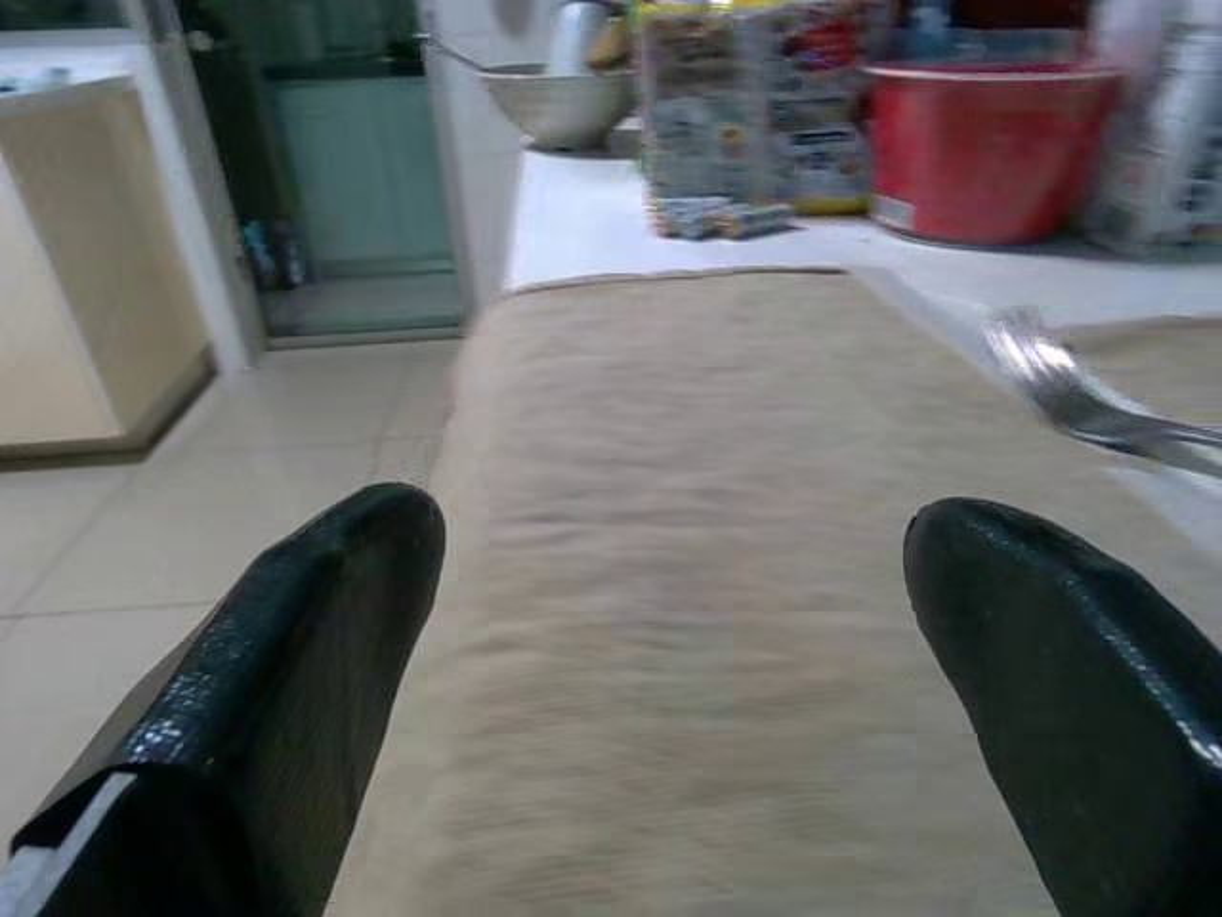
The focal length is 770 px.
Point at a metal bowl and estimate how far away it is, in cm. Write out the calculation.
Pixel: (566, 113)
Edge pixels: (554, 148), (559, 76)
Size in pixels = √((559 - 554)² + (148 - 76)²) = 72 px
Real size ≈ 6.4 cm
Depth = focal length × real size / size in pixels = 770 × 6.4 / 72 = 68.4 cm
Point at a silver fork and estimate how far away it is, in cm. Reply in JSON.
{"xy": [1051, 377], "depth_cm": 26.5}
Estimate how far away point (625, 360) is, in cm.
29.2
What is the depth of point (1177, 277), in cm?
35.4
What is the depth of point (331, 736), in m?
0.070
